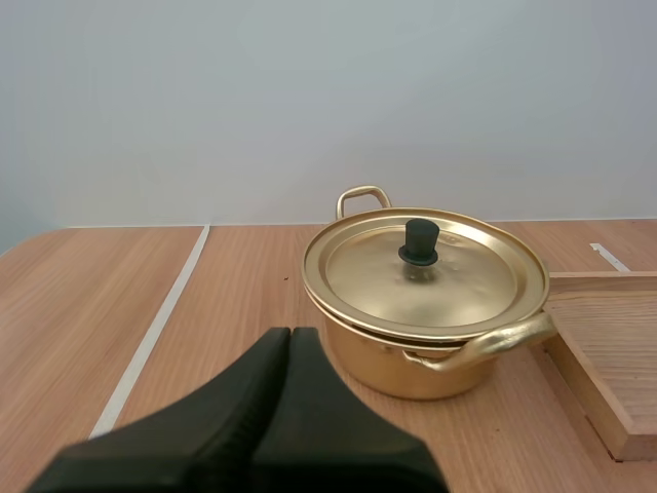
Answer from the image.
Of the two, pixel (477, 140) and the black knob at (417, 239), the farther is pixel (477, 140).
Of the two, pixel (549, 155) and the pot at (411, 362), the one nearest the camera is the pot at (411, 362).
Pixel (113, 31) sits 0.381m from the camera.
